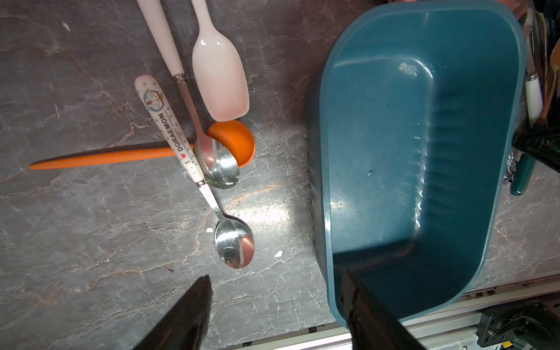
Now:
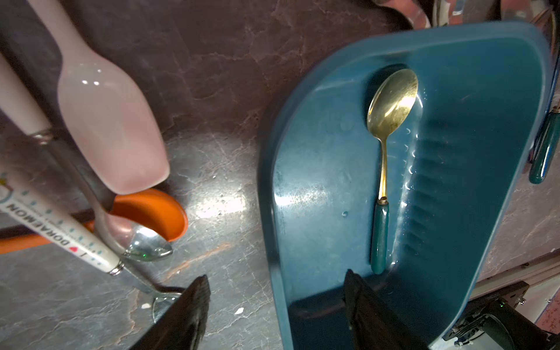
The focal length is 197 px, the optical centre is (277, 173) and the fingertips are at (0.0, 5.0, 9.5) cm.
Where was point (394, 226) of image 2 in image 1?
[415, 192]
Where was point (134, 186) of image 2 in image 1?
[226, 116]
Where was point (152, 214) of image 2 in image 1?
[233, 141]
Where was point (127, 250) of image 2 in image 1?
[209, 172]
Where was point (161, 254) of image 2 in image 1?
[227, 183]
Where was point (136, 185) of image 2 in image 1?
[228, 116]
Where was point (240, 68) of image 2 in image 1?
[297, 46]
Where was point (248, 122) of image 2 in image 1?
[299, 85]
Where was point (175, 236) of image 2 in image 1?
[245, 162]
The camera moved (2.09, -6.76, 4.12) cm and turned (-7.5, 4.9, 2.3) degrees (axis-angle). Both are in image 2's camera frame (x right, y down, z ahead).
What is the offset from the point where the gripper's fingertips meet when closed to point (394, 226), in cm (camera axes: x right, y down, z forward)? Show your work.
In image 1: (415, 192)
Lens distortion: small
Corrected for the turn = (415, 192) rotated by (7.5, -4.9, -2.3) degrees = (391, 161)
Disparity in y = 161 - 226 = -65 px
Pixels from centre = 161 - 173 = -12 px
Depth = (focal length · move down - pixels from centre · move ahead) / disparity = (197 · (-6.76) - (-12) · 4.12) / (-65) = (-1331.72 - (-49.44)) / (-65) = -1282.28 / (-65) = 19.7 cm
Right of the camera ≈ 11.7 cm
Down from the camera ≈ 5.0 cm
Offset = (right, down, depth) - fingertips = (11.7, 5.0, 19.7) - (0.0, 5.0, 9.5) = (11.7, 0.0, 10.2) cm
Between the fingers? no
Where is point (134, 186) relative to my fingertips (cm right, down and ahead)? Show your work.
In image 1: (226, 116)
Lens distortion: small
Corrected for the turn = (226, 116) rotated by (7.5, -4.9, -2.3) degrees = (202, 87)
Disparity in y = 87 - 186 = -99 px
Pixels from centre = 87 - 173 = -86 px
Depth = (focal length · move down - pixels from centre · move ahead) / disparity = (197 · (-6.76) - (-86) · 4.12) / (-99) = (-1331.72 - (-354.32)) / (-99) = -977.4 / (-99) = 9.9 cm
Right of the camera = (x - centre x) · depth / focal length = (134 - 277) · 9.9 / 197 = -7.2 cm
Down from the camera = (y - centre y) · depth / focal length = (186 - 173) · 9.9 / 197 = 0.7 cm
Offset = (right, down, depth) - fingertips = (-7.2, 0.7, 9.9) - (0.0, 5.0, 9.5) = (-7.2, -4.3, 0.4) cm
Between the fingers? no
